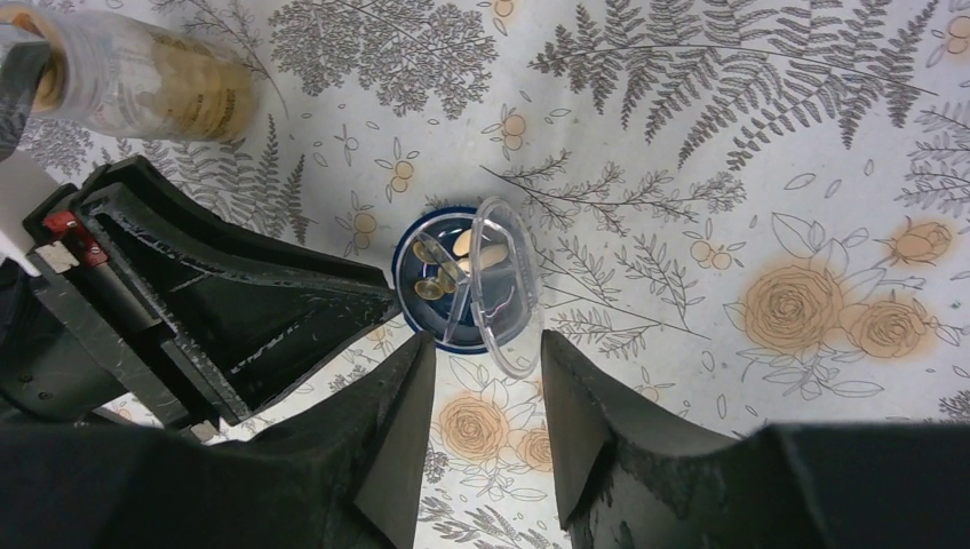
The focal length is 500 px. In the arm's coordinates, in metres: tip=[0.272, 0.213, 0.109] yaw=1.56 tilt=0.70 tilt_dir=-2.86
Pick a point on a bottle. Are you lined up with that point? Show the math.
Bottle: at (143, 82)
Where the gripper would land if lowered vertically: (538, 275)
Error right in the image ≈ -0.158 m
Error up in the image ≈ 0.089 m
Image right, in the arm's axes = (cos(yaw), sin(yaw)) = (cos(1.56), sin(1.56)) = (0.011, 1.000)
Image up, in the arm's axes = (-sin(yaw), cos(yaw)) = (-1.000, 0.011)
Move = error right × image right + error up × image up = -0.158 × (0.011, 1.000) + 0.089 × (-1.000, 0.011) = (-0.091, -0.157) m
New position = tip + move = (0.272, 0.213) + (-0.091, -0.157) = (0.181, 0.056) m
Distance to move = √((-0.091)² + (-0.157)²) = 0.181 m
Lined up (within 0.02 m)? 0.181 ≥ 0.02, so no
